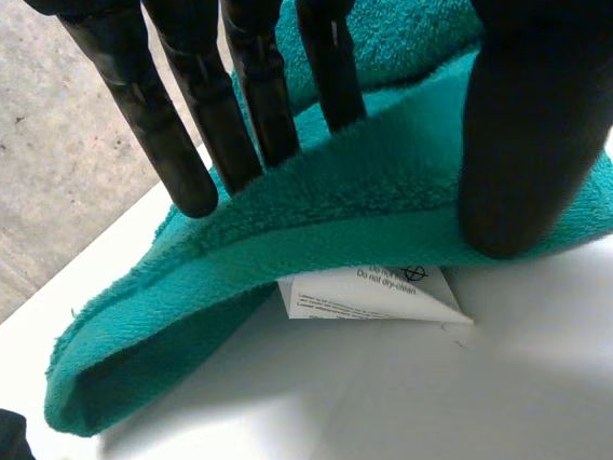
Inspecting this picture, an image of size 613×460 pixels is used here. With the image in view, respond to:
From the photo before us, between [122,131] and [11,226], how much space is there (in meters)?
0.190

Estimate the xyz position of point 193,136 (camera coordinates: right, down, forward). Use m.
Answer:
(-0.180, -0.150, 0.683)

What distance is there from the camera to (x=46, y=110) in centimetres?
55.4

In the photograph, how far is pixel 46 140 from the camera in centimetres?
55.1

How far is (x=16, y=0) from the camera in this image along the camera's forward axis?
54.2cm

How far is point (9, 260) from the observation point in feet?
1.697

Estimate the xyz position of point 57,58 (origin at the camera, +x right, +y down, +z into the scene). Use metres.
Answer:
(-0.328, -0.226, 0.566)

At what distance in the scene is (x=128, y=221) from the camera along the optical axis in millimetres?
563

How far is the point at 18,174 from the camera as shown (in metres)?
0.530

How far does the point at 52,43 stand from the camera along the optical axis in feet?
1.845

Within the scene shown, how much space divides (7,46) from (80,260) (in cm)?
27.9

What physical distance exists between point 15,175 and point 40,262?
11.1 centimetres

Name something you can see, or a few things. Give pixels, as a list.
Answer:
- towel (331,215)
- white care label (369,292)

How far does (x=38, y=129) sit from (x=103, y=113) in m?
0.084

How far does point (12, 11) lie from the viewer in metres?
0.537
